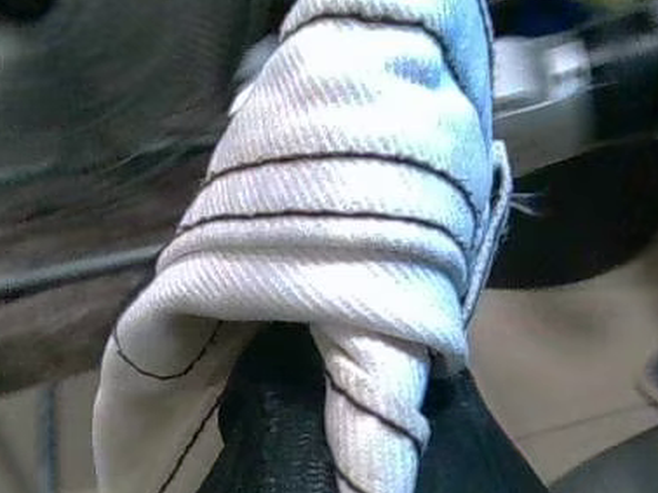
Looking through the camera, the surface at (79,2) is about 679 mm away.
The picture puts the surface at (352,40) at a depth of 74 mm.
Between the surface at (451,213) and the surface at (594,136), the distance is 282 mm.
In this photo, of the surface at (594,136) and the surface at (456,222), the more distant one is the surface at (594,136).
